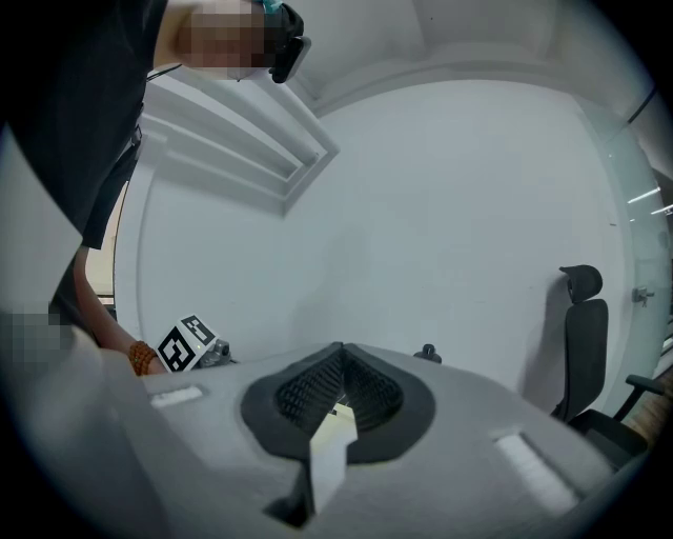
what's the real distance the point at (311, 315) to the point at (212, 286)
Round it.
67 centimeters
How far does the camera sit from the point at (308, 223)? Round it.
113 centimeters
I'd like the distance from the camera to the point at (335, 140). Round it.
106 centimeters
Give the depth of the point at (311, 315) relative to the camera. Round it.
108 centimeters
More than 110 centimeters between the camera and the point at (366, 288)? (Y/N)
N
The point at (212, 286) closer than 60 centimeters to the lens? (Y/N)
N
